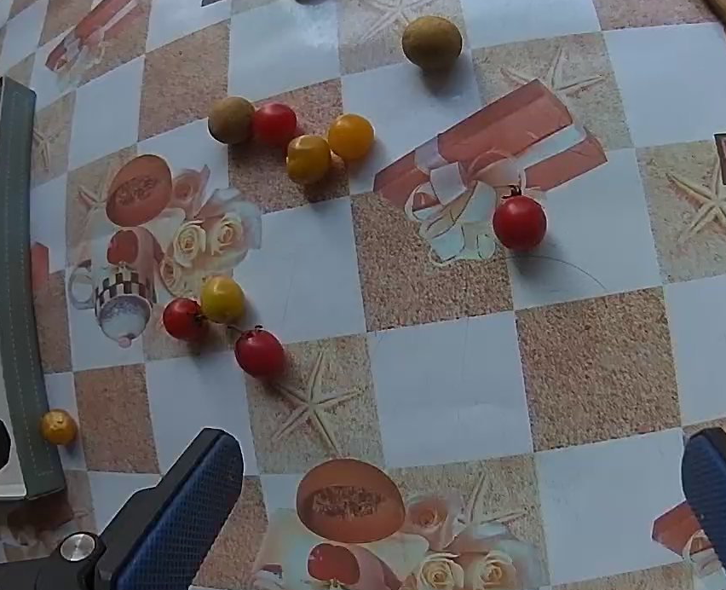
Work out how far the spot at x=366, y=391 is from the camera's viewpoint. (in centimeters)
23.6 centimeters
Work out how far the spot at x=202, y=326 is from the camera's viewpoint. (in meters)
0.265 meters
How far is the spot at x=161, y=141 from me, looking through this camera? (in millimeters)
284 millimeters
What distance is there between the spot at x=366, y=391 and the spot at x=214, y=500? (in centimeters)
13.9 centimeters
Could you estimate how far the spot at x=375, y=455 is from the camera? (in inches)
9.2 inches
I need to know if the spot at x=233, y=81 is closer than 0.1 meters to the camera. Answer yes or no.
no
